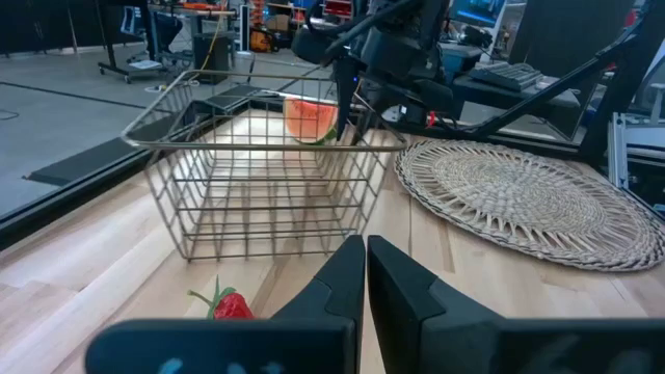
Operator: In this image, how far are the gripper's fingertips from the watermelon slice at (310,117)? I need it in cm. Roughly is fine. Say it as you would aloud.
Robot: Forty centimetres.
